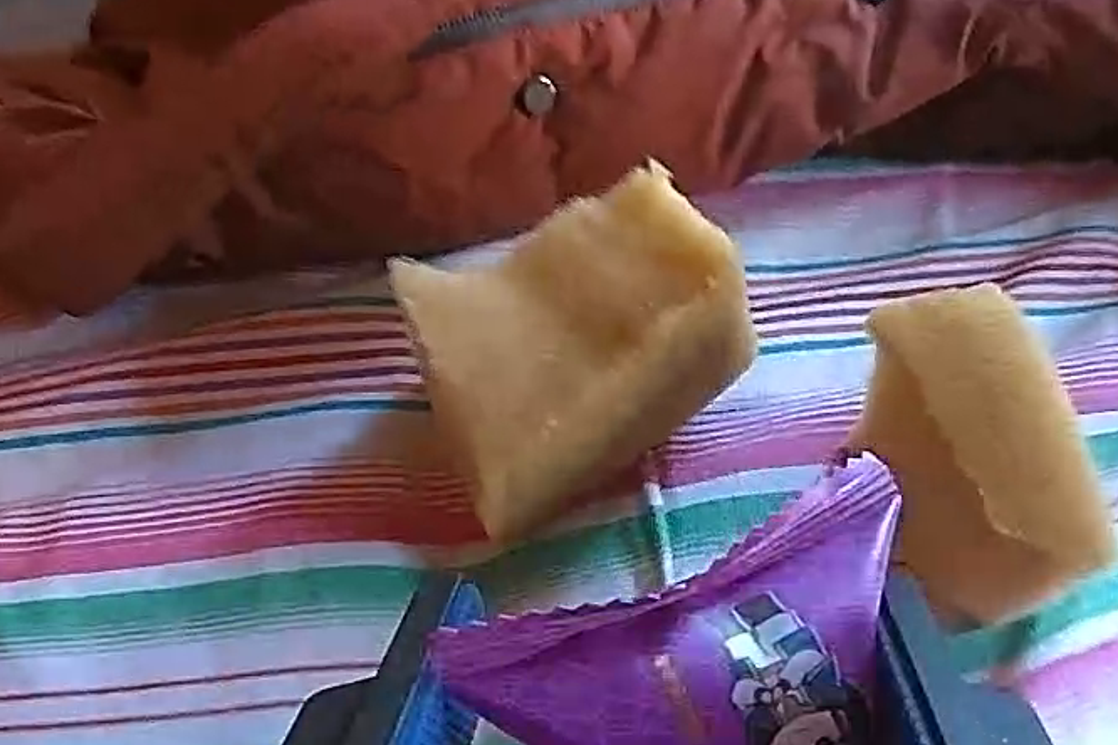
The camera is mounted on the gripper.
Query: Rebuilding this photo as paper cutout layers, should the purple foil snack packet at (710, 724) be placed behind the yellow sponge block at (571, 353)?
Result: no
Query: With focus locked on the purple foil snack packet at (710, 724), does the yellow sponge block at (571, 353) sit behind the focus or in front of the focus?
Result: behind the focus
